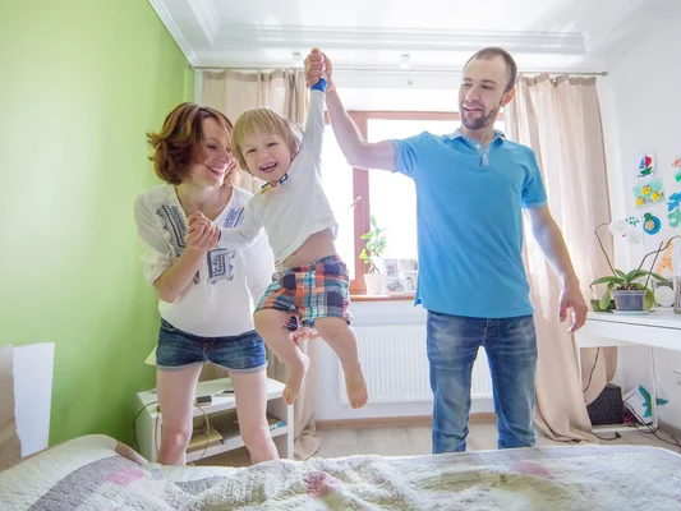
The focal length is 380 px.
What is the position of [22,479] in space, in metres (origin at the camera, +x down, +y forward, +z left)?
(0.41, 0.69, 0.58)

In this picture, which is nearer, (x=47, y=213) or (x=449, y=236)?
(x=449, y=236)

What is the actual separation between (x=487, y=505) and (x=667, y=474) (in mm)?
378

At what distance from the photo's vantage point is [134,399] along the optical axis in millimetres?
1943

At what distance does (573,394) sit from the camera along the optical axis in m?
2.42

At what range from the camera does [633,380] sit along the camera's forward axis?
2609mm

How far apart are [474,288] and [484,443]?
5.56 ft

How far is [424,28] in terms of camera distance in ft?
8.16

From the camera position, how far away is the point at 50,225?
1.38 metres

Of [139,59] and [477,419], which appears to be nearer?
[139,59]

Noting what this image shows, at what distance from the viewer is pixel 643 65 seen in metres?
2.52

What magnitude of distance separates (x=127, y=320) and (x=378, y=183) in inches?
77.6

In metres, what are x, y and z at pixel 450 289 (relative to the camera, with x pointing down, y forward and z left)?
(0.10, 1.11, -0.32)

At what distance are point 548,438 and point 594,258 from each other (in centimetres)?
124

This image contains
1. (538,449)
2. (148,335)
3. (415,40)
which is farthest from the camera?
(415,40)

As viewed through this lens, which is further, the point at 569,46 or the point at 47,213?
the point at 569,46

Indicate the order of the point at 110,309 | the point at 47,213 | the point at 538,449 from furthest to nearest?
the point at 110,309 → the point at 47,213 → the point at 538,449

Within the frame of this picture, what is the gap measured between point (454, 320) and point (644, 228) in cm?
227

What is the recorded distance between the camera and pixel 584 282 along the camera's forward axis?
8.41 feet

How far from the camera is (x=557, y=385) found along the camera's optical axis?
8.01 ft

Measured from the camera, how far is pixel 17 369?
1.17m

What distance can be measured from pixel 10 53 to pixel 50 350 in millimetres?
982

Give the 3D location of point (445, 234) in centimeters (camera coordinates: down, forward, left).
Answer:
(-6, 116, -32)
